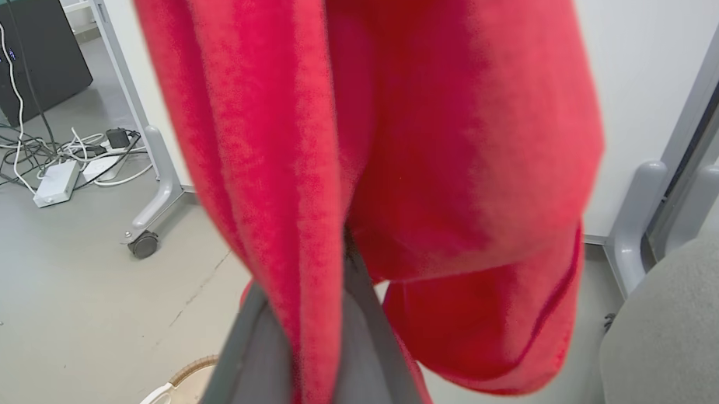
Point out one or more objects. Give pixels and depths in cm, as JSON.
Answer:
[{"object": "power strip", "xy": [54, 182], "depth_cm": 104.8}, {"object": "black computer case", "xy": [30, 55], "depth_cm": 149.2}]

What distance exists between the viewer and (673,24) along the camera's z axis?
0.508 metres

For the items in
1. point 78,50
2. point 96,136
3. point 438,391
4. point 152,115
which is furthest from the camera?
point 78,50

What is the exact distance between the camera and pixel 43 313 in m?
0.706

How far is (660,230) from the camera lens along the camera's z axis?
0.693 metres

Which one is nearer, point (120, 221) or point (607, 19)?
point (607, 19)

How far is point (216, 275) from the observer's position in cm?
77.8

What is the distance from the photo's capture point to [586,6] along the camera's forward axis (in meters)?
0.516

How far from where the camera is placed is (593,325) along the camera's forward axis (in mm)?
681

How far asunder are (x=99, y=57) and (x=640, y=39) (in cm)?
277.5

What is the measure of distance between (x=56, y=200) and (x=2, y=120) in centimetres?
78.3

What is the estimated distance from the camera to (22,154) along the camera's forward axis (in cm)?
124.7

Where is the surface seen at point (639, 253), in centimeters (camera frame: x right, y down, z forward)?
(48.7, 9.0, 70.8)

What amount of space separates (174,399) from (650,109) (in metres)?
0.760

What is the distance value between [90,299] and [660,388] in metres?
0.917

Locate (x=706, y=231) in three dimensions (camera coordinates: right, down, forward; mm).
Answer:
(576, 50, 674)

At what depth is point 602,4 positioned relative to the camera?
20.13 inches

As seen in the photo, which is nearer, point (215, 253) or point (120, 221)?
point (215, 253)
